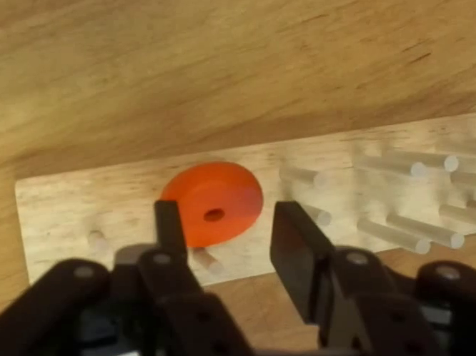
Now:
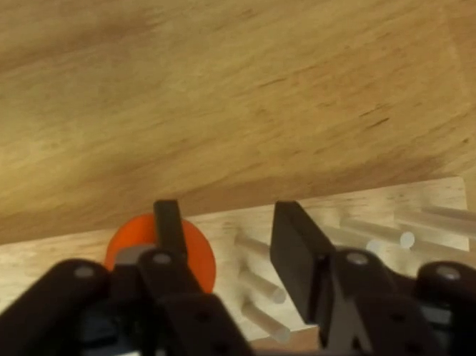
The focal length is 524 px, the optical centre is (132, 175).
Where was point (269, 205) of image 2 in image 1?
[309, 139]
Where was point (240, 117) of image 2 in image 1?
[283, 52]
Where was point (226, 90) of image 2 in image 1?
[270, 25]
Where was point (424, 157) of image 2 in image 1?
[465, 92]
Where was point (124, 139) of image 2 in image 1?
[171, 75]
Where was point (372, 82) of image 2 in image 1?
[414, 17]
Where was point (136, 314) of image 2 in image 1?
on the gripper
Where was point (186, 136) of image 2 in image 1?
[230, 72]
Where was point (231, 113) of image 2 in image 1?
[274, 48]
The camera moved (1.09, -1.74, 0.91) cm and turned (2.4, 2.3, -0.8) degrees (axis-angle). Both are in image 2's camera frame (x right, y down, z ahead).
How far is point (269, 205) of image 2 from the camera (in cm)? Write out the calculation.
In image 1: (309, 139)
Lens distortion: small
Without the rotation = (309, 139) rotated by (-2.4, -2.3, 0.8) degrees = (286, 164)
Disparity in y = 164 - 205 = -41 px
Pixels from centre = 164 - 175 = -11 px
Depth = (focal length * move down - pixels from centre * move ahead) / disparity = (524 * (-1.74) - (-11) * 0.91) / (-41) = (-911.76 - (-10.01)) / (-41) = -901.75 / (-41) = 22.0 cm
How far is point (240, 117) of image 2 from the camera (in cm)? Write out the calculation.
In image 1: (283, 52)
Lens distortion: small
Without the rotation = (283, 52) rotated by (-2.4, -2.3, 0.8) degrees = (261, 78)
Disparity in y = 78 - 117 = -39 px
Pixels from centre = 78 - 175 = -97 px
Depth = (focal length * move down - pixels from centre * move ahead) / disparity = (524 * (-1.74) - (-97) * 0.91) / (-39) = (-911.76 - (-88.27)) / (-39) = -823.49 / (-39) = 21.1 cm
